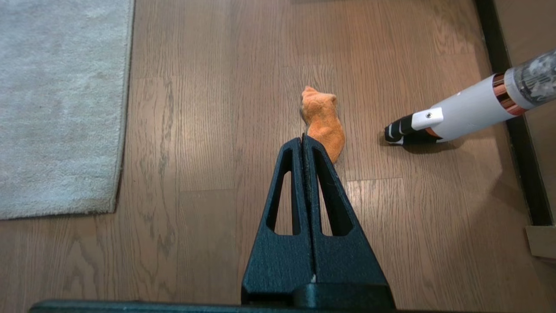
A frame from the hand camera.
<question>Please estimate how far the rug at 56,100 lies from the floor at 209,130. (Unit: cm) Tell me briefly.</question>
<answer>Approximately 40.3 cm.</answer>
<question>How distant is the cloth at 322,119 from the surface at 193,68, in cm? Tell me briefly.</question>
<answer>Roughly 35.6 cm.</answer>
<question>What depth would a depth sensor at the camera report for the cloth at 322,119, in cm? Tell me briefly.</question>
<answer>Approximately 61.6 cm.</answer>
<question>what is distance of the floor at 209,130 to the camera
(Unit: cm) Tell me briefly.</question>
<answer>67.3 cm.</answer>
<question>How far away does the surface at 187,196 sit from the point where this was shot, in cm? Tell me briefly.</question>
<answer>63.7 cm or so.</answer>
